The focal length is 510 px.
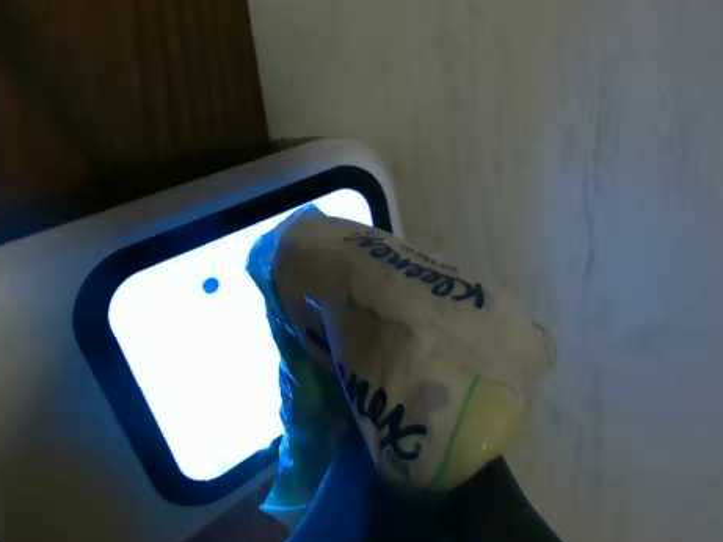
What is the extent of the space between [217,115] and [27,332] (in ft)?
0.43

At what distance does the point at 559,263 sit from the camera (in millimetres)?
167

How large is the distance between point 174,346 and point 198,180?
3.7 centimetres

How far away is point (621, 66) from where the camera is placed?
138 mm

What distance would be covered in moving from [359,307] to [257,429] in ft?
0.23

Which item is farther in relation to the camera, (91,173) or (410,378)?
(91,173)

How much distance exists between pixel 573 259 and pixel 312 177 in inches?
3.59

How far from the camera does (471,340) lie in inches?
2.99

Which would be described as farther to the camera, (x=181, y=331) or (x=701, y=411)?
(x=701, y=411)

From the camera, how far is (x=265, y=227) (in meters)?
0.12

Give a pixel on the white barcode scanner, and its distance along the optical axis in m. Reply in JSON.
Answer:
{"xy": [181, 370], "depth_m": 0.119}

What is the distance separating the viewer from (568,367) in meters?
0.18

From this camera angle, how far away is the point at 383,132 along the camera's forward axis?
0.614ft

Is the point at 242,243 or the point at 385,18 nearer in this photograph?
the point at 242,243

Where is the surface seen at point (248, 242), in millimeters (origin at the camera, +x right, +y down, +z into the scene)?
(-26, -7, 121)

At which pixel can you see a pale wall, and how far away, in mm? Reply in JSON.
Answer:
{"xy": [689, 221], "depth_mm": 141}

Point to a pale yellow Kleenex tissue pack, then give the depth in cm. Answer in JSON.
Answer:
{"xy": [414, 346], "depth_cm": 7.5}

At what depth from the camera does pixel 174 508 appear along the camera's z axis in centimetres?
12.5

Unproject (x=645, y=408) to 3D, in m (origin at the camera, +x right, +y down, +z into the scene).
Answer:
(0.097, 0.047, 0.166)

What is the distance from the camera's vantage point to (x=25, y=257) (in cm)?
9.5
